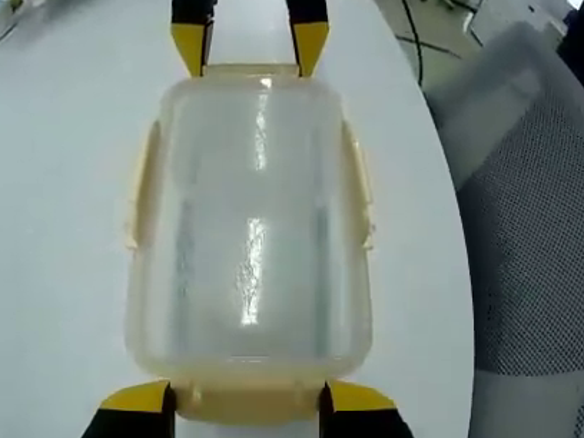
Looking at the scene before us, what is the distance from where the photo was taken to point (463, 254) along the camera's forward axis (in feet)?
0.799

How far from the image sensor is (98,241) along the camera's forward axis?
0.694 feet

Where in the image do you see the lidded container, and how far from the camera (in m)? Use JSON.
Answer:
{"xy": [251, 239], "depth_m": 0.184}

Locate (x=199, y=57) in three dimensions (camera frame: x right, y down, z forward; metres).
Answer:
(-0.055, -0.102, 0.165)

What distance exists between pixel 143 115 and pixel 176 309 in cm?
20.6

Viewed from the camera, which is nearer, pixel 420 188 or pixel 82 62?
pixel 420 188

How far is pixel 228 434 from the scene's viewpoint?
0.547 feet

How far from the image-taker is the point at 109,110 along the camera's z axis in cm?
26.8

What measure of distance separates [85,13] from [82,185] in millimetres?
431

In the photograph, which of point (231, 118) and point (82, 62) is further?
point (82, 62)

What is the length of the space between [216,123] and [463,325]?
25.0 cm

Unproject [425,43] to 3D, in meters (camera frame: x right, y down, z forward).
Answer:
(0.987, -1.268, 1.769)

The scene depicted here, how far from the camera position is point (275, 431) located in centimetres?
17.1

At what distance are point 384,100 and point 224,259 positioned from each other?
0.821 ft

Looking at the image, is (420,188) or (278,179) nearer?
(278,179)

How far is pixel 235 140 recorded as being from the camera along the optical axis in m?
0.198

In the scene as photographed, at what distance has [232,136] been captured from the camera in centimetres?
19.9

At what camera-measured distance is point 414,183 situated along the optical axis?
26.7 cm
